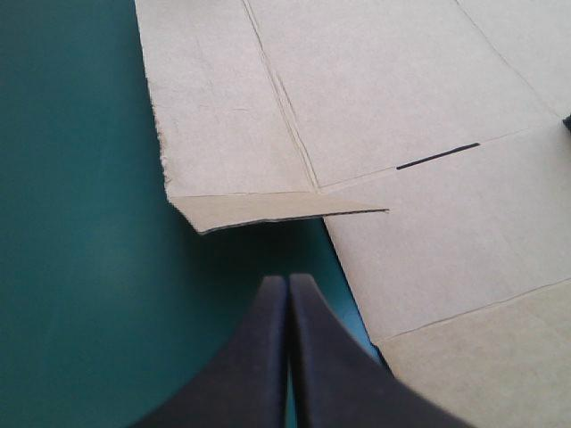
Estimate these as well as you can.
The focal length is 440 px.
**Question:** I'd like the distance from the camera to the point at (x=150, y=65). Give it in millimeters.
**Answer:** It's 395 mm away.

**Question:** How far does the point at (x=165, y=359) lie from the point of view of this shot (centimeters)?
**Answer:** Maybe 25.6 cm.

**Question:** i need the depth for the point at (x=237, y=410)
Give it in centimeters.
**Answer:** I'd say 6.2 cm.

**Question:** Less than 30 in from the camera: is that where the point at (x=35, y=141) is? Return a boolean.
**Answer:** true

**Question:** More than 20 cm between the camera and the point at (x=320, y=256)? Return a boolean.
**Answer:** true

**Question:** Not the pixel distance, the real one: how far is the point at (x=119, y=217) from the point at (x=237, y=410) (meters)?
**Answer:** That's roughly 0.273 m.

